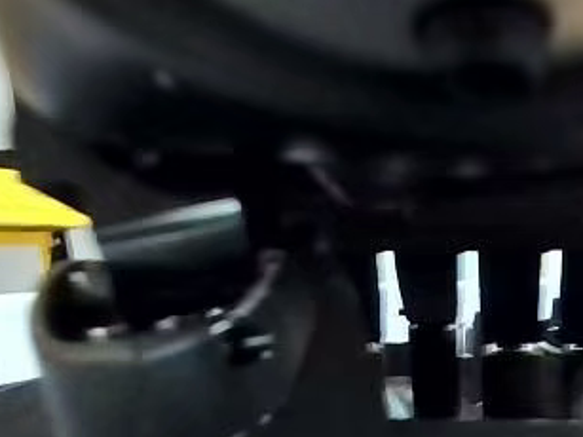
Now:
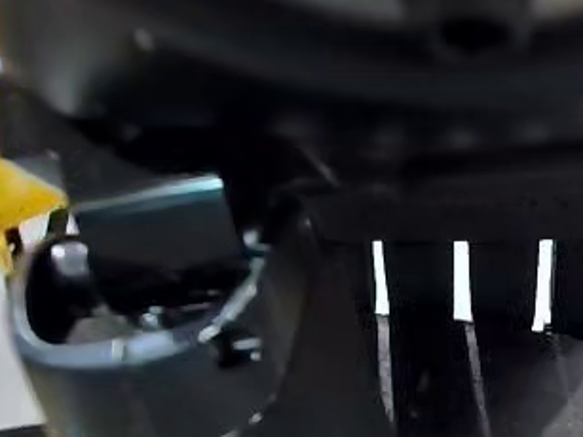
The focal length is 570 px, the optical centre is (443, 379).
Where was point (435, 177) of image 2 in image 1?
on the gripper
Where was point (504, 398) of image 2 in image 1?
moved
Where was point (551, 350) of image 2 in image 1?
moved
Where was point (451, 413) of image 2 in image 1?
moved
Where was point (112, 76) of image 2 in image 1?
on the gripper
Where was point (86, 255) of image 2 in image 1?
on the gripper
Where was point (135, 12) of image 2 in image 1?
on the gripper
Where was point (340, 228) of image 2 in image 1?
on the gripper
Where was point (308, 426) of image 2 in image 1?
on the gripper
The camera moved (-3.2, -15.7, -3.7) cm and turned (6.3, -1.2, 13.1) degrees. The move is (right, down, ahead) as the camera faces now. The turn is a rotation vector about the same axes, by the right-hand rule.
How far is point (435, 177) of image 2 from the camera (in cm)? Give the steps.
Match in image 1: it moves with the camera, so can't triangulate
Depth ≈ 6.2 cm
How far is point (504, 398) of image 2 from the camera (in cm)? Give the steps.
Match in image 1: it moved, so can't triangulate
Depth ≈ 9.6 cm
